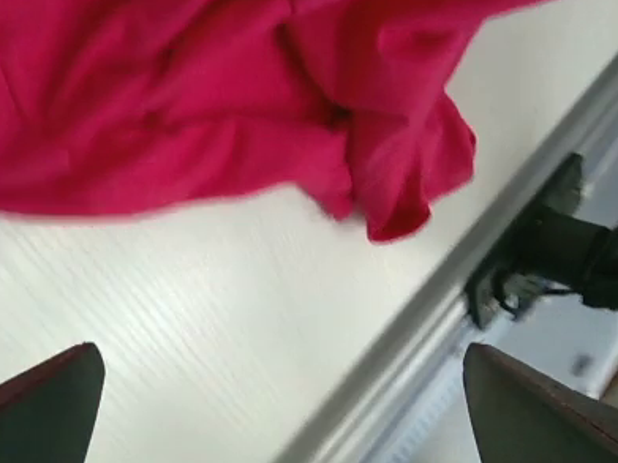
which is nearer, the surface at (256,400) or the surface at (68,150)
It looks like the surface at (68,150) is nearer.
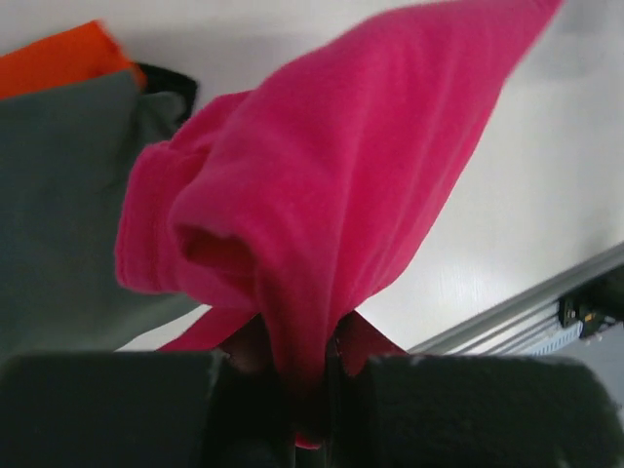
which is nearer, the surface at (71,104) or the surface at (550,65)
It looks like the surface at (71,104) is nearer.
